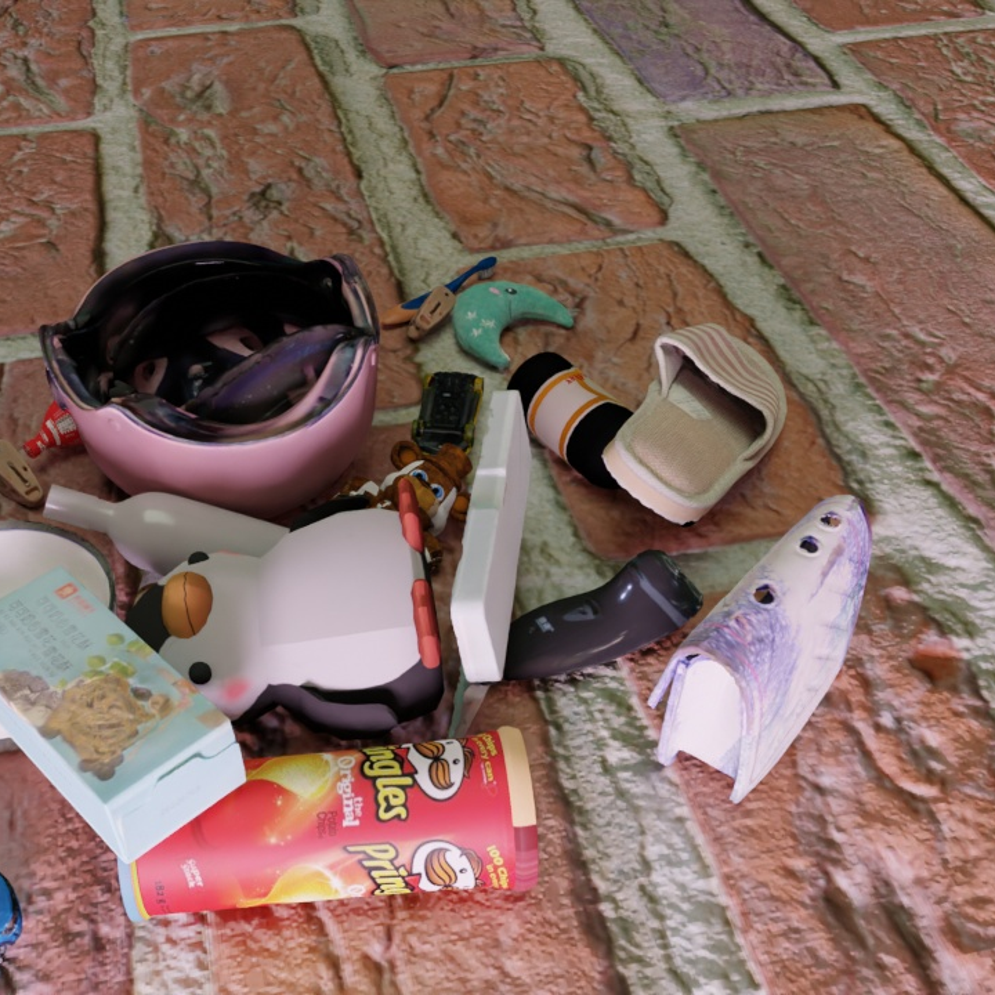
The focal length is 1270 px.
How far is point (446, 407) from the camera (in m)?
0.963
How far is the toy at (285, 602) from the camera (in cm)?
75.4
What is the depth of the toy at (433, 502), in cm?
88.1
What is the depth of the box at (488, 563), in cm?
78.7
